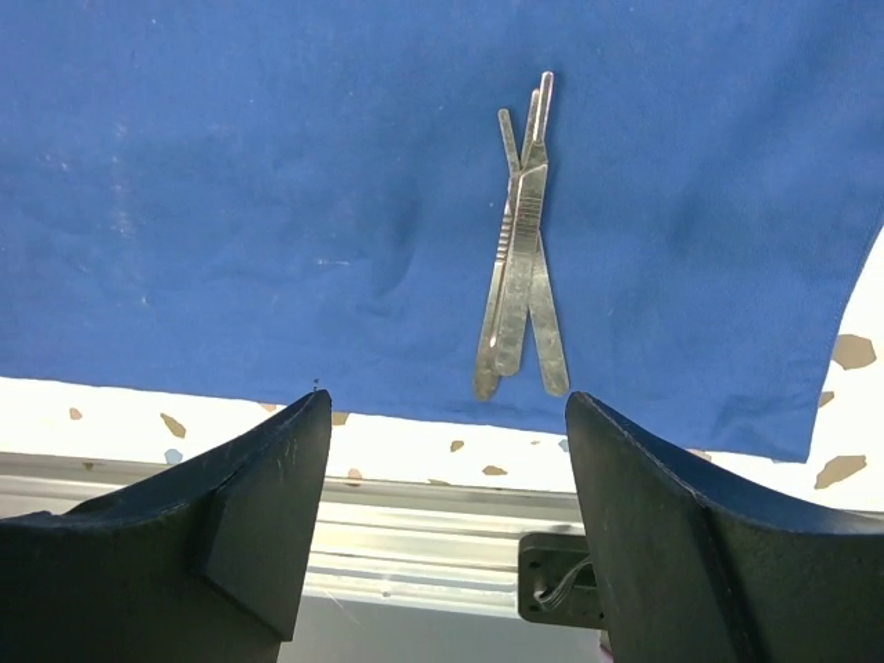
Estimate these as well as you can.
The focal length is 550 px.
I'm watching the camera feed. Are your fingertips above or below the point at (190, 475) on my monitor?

In the image, the fingertips are above the point at (190, 475).

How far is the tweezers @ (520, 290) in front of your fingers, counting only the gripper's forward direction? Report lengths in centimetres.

That'd be 7.6 cm.

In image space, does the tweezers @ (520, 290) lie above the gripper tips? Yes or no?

Yes.

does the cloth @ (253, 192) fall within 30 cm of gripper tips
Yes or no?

yes

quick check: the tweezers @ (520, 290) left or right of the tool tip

The answer is right.

